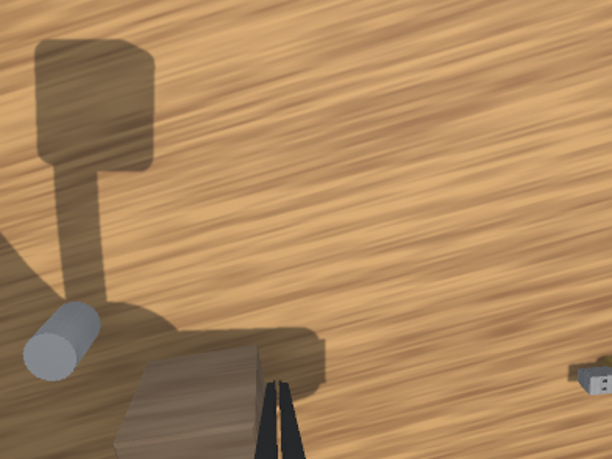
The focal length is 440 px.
How much further along its pointing direction must the tool tip go to reach the level of the cap at (61,341) (m)? 0.012 m
Which horizontal and vertical shift centers the end effector on the cube at (192,450) (m)? left: 0.027 m, down: 0.014 m
In the picture from the camera on the wrist, what's the up/down difference between the cap at (61,341) and the gripper's direction line (m)? up: 0.011 m
